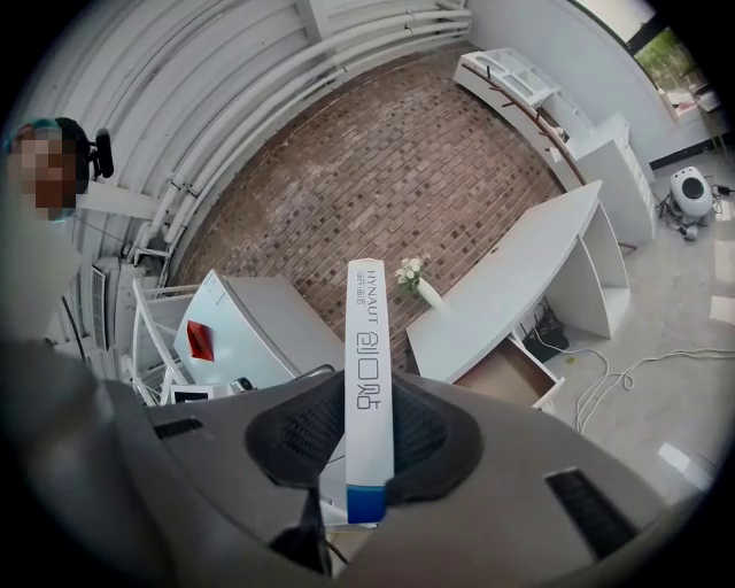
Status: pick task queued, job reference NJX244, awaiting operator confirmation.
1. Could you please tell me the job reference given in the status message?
NJX244
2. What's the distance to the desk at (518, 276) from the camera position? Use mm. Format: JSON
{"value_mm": 552}
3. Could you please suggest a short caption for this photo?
Gripper view of a room with white furniture
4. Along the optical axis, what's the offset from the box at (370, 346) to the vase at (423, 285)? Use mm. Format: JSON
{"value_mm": 835}
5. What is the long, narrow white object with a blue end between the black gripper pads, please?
It is a slim white box with HYNAUT printed on it.
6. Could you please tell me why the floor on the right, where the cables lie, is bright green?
It isn't green; that floor is pale grey.
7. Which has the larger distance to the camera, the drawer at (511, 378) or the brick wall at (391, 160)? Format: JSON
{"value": "brick wall"}
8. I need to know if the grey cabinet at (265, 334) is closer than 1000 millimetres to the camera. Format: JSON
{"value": true}
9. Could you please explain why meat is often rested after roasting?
Resting lets the juices settle back through the meat, so less is lost when it is carved.
